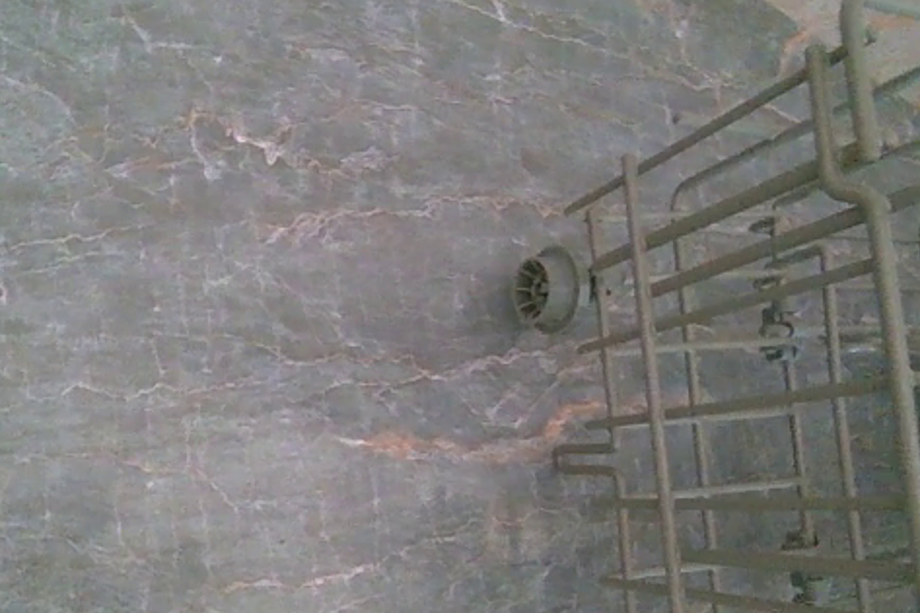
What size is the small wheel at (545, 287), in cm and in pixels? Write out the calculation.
Real span ≈ 3.1 cm
Edge pixels: (528, 260), (569, 324)
Apparent span = sqrt((569 - 528)^2 + (324 - 260)^2) = 76 px
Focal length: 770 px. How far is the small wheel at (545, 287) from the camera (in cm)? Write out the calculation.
Depth = focal length * real span / apparent span = 770 * 3.1 / 76 = 31.4 cm
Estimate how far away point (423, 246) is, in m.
0.318
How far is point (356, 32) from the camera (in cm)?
31.7
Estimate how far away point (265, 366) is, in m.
0.286
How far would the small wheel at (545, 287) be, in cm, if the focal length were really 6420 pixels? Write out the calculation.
Depth = focal length * real span / apparent span = 6420 * 3.1 / 76 = 261.9 cm
